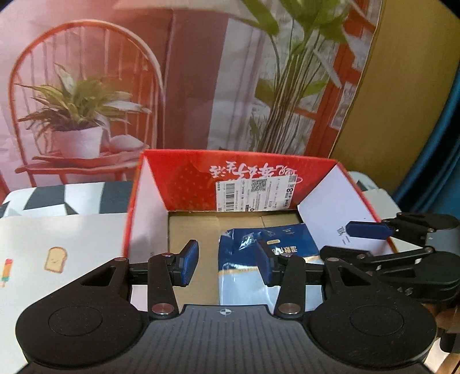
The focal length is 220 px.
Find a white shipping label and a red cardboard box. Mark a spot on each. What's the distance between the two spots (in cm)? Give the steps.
White shipping label: pixel (256, 194), depth ≈ 33.9 cm
Red cardboard box: pixel (184, 178), depth ≈ 29.9 cm
Difference across the image ≈ 10.9 cm
Depth difference = 33.9 - 29.9 = 4.0 cm
Straight-line distance = sqrt(difference across the image^2 + depth difference^2) = sqrt(10.9^2 + 4.0^2) = 11.6 cm
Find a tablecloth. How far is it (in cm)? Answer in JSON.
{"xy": [57, 239], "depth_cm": 27.1}
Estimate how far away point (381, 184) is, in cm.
59.9
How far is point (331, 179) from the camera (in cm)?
32.6
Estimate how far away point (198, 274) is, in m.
0.28
